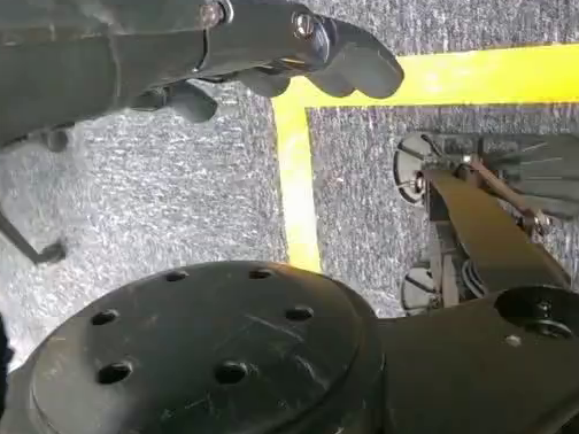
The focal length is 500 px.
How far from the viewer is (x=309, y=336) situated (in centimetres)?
13.8

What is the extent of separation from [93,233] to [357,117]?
41.8 cm

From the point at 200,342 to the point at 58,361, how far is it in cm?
4.0

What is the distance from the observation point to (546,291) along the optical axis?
22.8 centimetres

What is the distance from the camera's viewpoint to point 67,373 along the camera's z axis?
0.435ft

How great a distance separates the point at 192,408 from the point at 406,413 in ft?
0.247

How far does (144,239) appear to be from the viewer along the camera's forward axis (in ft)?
2.182

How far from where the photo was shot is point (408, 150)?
0.490 metres

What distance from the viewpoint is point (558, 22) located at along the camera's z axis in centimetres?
41.6

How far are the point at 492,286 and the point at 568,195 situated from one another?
25.4cm

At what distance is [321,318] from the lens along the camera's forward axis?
5.76 inches

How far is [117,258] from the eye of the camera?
0.691 metres

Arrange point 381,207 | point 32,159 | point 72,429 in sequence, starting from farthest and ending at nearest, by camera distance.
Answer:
point 32,159 > point 381,207 > point 72,429

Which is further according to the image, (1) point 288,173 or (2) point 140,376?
(1) point 288,173

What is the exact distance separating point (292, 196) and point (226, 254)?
0.389ft

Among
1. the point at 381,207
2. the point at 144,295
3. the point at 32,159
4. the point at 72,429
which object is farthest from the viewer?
the point at 32,159

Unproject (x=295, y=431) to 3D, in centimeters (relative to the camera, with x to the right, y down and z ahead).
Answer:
(0.1, 4.9, 11.5)

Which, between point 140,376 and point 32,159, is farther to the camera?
point 32,159

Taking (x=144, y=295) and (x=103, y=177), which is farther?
(x=103, y=177)

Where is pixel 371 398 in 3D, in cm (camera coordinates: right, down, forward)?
(2.1, 4.7, 12.9)

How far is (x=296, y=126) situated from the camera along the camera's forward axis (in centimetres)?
53.8

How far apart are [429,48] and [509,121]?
98 mm

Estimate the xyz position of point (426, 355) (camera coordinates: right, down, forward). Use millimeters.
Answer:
(51, 51, 188)
